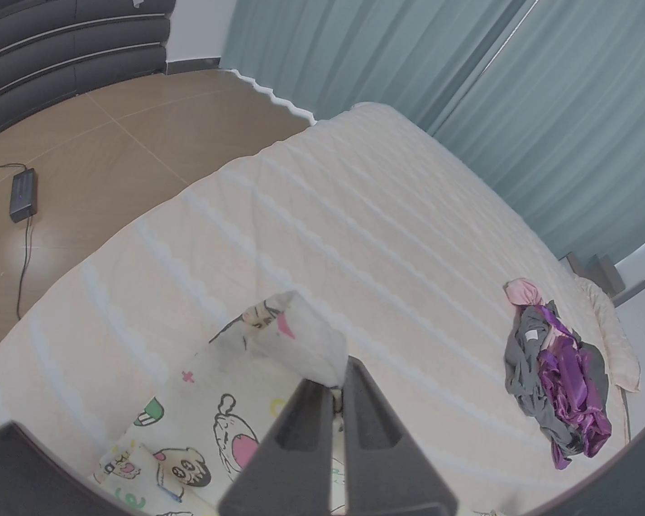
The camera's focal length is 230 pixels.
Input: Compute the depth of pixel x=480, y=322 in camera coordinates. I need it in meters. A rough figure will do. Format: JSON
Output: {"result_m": 0.36}
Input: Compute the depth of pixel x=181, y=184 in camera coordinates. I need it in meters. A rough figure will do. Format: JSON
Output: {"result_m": 0.77}
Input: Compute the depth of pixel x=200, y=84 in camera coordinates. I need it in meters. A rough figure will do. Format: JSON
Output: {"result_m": 1.19}
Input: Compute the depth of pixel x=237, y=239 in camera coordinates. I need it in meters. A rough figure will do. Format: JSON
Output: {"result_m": 0.27}
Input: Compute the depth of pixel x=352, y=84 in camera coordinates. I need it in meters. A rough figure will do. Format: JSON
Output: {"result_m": 1.18}
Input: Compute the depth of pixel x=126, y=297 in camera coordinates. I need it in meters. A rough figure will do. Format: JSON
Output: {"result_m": 0.18}
